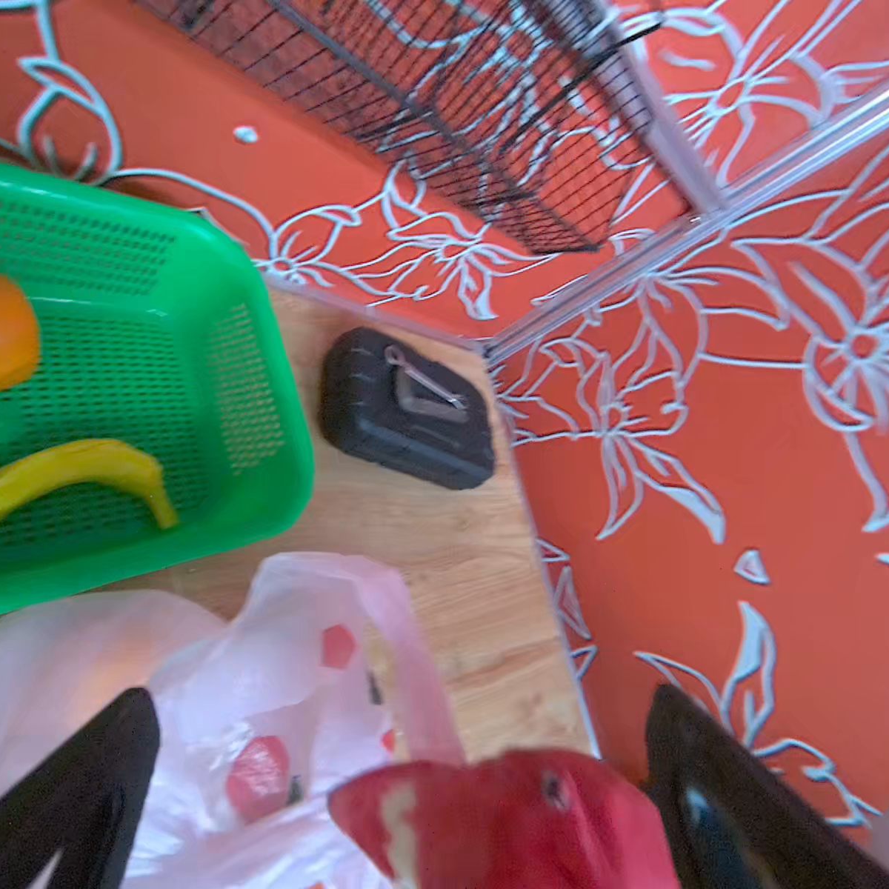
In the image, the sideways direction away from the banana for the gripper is right.
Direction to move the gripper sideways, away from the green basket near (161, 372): right.
